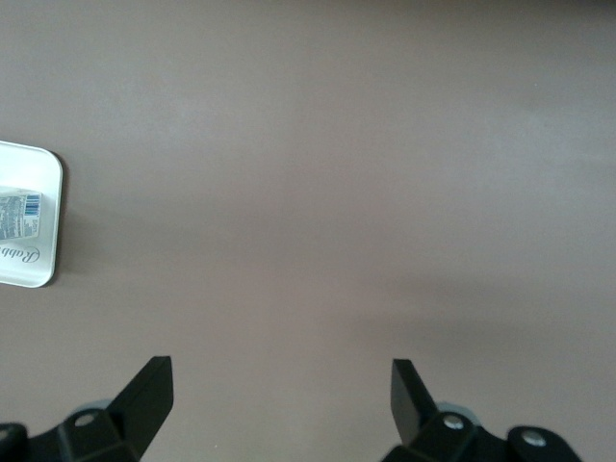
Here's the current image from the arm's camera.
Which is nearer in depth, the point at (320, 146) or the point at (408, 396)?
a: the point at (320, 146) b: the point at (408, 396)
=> b
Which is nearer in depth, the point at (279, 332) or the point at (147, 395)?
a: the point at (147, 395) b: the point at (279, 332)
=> a
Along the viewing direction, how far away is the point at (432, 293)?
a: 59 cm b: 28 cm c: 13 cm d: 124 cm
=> a
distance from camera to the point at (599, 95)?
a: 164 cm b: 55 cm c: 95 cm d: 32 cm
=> b
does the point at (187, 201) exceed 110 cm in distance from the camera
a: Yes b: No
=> b
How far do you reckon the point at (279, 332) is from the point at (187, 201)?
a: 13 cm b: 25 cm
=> b
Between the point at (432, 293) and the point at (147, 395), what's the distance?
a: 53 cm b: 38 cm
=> a
